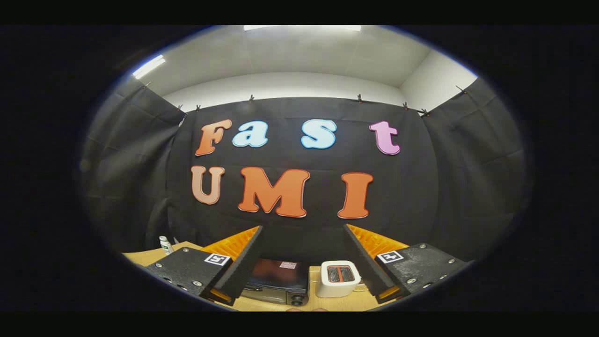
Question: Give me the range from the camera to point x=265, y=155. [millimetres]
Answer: About 856 mm

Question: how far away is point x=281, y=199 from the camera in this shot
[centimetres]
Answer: About 80.1 cm

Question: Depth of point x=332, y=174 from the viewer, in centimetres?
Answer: About 79.7 cm

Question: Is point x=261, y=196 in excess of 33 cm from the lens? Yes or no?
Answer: Yes

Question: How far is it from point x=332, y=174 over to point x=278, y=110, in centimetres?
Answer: About 58.0 cm

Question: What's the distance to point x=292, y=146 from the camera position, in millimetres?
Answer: About 846 mm

